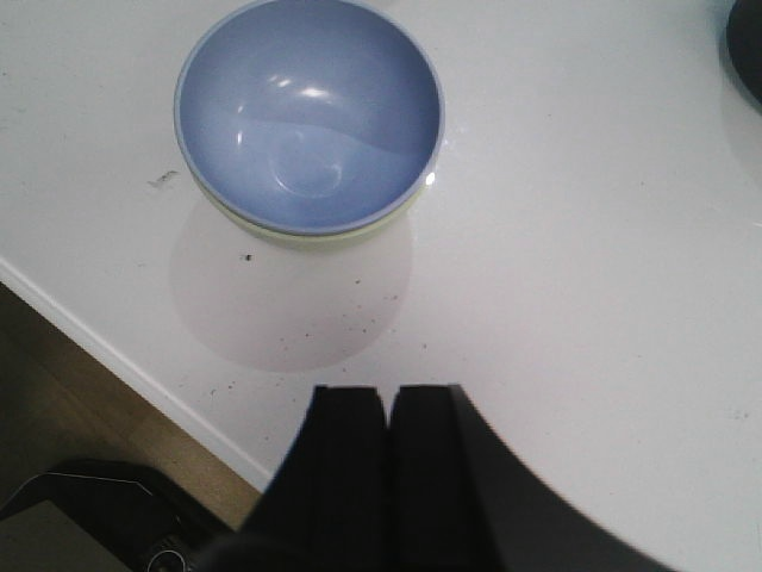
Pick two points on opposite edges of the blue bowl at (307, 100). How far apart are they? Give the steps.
True span ≈ 13.3 cm
Edge pixels: (175, 117), (442, 117)
Span in pixels = 442 - 175 = 267 px
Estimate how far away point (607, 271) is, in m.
0.352
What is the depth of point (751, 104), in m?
0.410
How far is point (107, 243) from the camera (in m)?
0.339
